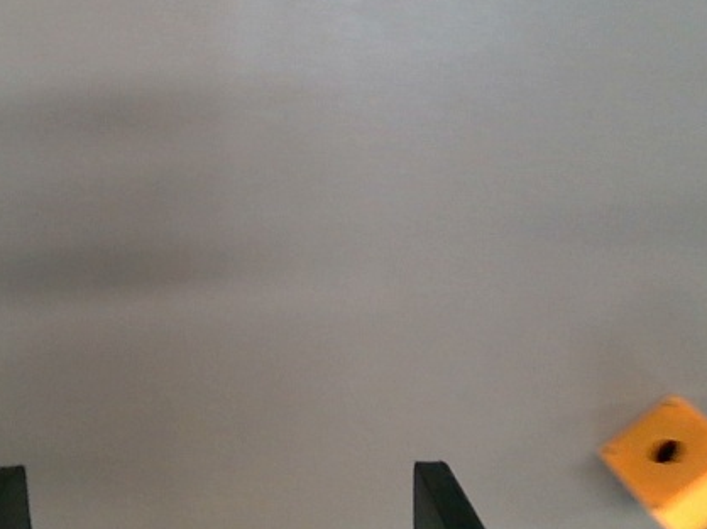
The orange cube near <682, 469> lies ahead of the gripper tips, along the gripper axis, by 26.5 cm.
The sideways correction needed to align the end effector with the orange cube near <682, 469> is 30.0 cm to the right.
